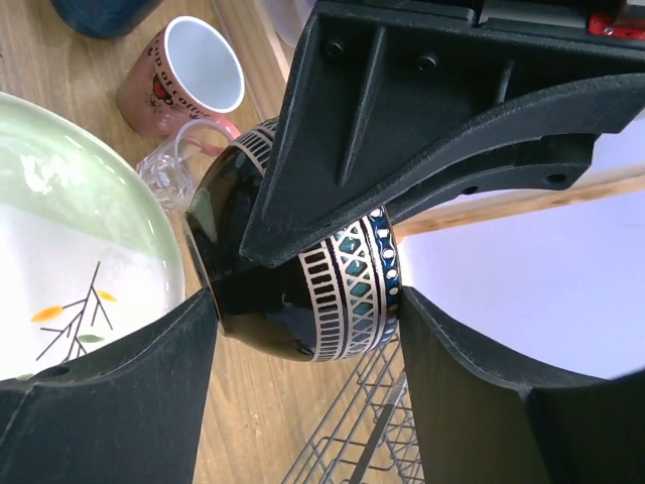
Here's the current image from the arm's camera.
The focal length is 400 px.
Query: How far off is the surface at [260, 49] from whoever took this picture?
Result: ~41.4 centimetres
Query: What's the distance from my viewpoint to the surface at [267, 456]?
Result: ~37.4 centimetres
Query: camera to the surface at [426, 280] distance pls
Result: ~67.6 centimetres
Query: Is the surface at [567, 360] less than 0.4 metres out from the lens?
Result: no
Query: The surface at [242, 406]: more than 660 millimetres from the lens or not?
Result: no
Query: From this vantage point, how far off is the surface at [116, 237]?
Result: ~25.1 centimetres
